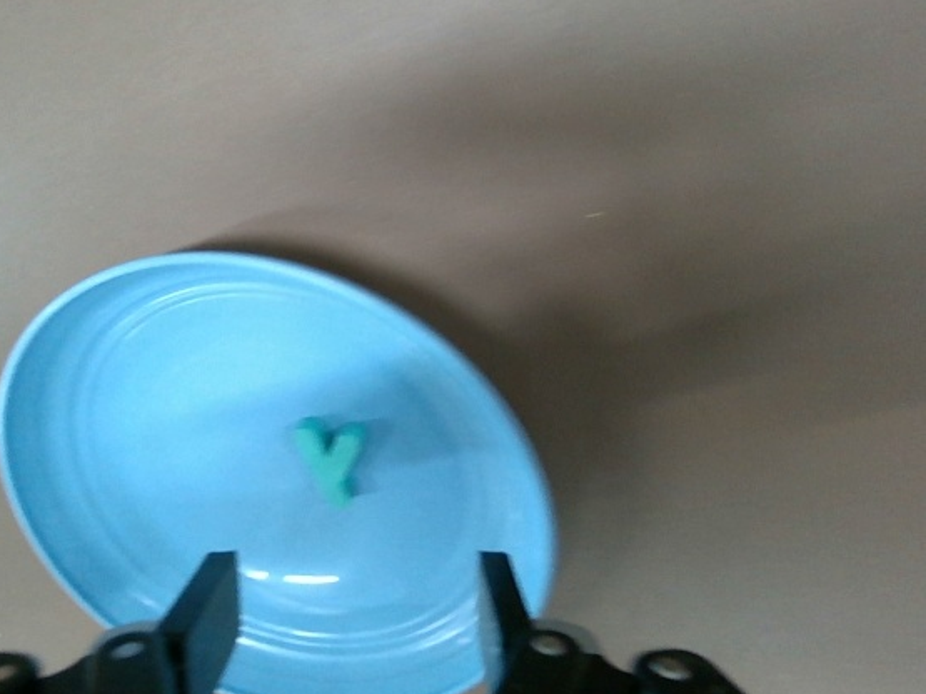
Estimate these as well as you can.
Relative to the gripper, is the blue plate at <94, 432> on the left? Yes.
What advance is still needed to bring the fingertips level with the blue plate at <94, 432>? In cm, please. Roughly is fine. 8 centimetres along the approach axis.
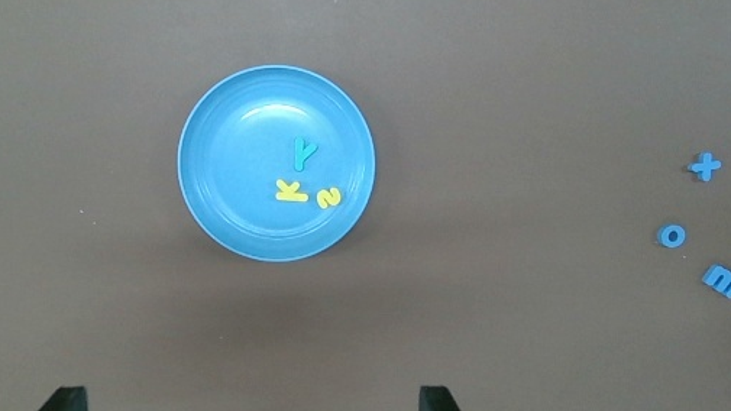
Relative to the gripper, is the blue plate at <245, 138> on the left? Yes.
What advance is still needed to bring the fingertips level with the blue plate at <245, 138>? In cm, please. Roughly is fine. 42 centimetres along the approach axis.
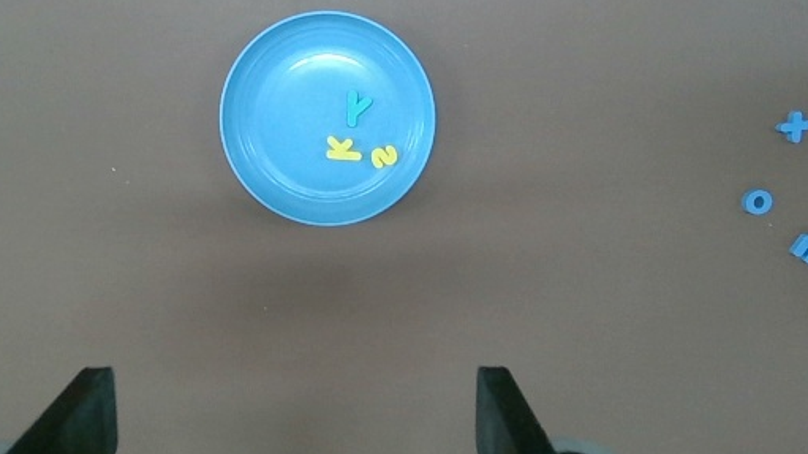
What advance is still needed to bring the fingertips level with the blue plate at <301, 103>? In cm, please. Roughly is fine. 42 centimetres along the approach axis.
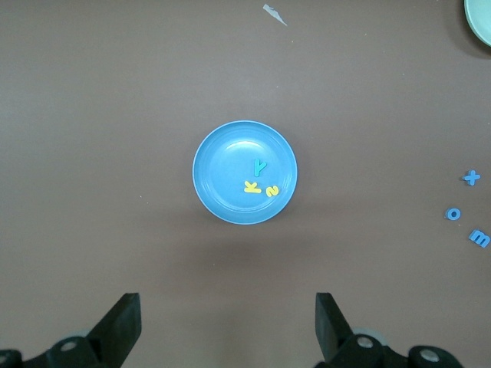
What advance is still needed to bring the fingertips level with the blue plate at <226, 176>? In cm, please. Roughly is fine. 42 centimetres along the approach axis.
